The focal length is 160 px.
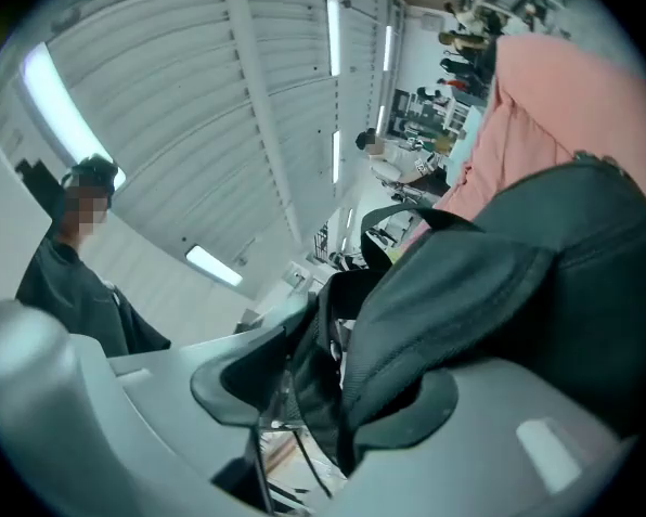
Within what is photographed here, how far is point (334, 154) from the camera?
2.916 m

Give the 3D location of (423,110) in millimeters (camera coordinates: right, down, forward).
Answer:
(3416, -4907, 3741)

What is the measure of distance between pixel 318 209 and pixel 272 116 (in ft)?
9.928

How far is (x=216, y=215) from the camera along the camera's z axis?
1.973 m

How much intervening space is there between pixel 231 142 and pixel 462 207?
2.310 metres

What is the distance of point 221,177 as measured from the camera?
5.689 ft

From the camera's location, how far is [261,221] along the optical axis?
2912mm

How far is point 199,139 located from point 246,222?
1501mm

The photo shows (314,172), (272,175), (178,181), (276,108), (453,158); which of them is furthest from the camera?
(314,172)

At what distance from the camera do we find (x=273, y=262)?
4.045m

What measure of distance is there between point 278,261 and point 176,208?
290.3 centimetres

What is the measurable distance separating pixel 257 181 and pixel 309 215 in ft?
6.893

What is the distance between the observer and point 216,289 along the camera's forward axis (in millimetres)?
2642

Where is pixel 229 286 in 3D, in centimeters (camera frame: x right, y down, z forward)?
(-176.6, 55.1, 282.7)

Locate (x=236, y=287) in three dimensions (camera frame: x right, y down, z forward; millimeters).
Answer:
(-1790, 627, 3158)

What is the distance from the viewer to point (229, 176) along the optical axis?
5.984 feet

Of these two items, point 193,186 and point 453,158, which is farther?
point 193,186

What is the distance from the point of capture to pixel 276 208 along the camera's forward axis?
309.2cm

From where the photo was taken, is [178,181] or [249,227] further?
[249,227]

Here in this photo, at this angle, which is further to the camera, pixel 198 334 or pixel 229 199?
pixel 198 334

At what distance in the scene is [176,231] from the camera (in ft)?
5.097

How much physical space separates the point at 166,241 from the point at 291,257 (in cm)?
300.4

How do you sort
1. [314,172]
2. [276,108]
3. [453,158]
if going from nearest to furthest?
[453,158], [276,108], [314,172]
